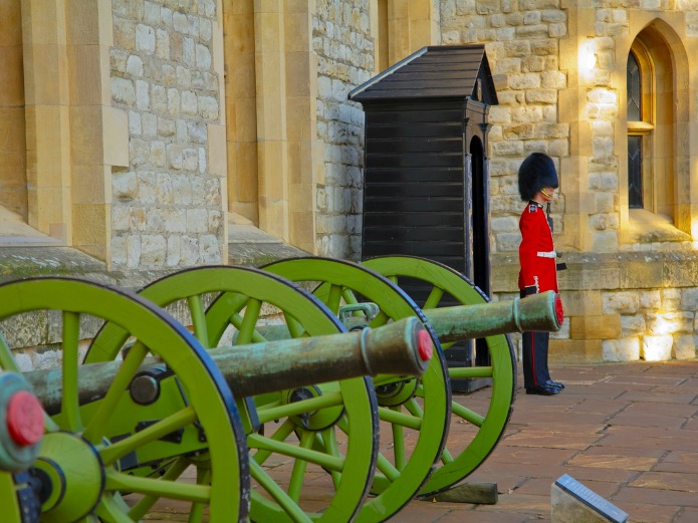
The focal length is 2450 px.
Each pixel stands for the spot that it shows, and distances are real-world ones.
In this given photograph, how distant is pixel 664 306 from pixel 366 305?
1177 centimetres

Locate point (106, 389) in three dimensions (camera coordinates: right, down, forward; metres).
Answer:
(-0.60, 0.32, 6.04)

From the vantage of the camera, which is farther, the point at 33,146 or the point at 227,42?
the point at 227,42

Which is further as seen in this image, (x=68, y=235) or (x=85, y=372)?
(x=68, y=235)

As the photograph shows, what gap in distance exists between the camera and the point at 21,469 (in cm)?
389

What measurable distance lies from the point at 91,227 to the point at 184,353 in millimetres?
6260

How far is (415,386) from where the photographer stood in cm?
878

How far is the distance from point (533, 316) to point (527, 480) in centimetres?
217

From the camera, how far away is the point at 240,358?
5651 millimetres

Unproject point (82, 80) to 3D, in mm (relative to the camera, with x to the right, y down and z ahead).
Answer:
(-1246, -846, 11454)

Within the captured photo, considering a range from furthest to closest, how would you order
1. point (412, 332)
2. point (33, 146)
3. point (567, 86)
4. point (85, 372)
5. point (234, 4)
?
point (567, 86)
point (234, 4)
point (33, 146)
point (85, 372)
point (412, 332)

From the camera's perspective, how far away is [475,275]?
16.7 metres

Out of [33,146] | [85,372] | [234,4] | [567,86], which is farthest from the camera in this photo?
[567,86]

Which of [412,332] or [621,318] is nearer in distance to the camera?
[412,332]

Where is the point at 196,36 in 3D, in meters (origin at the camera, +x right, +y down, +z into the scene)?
(-0.84, -1.24, 13.44)

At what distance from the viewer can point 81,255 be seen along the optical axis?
11431mm

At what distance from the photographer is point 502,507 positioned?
28.9ft

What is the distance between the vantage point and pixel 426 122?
15.9 m

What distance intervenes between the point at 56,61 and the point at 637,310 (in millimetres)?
9349

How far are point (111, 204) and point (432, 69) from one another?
5108mm

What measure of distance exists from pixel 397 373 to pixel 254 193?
1073 centimetres

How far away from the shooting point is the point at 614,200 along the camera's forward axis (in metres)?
19.7

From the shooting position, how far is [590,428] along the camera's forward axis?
12617mm
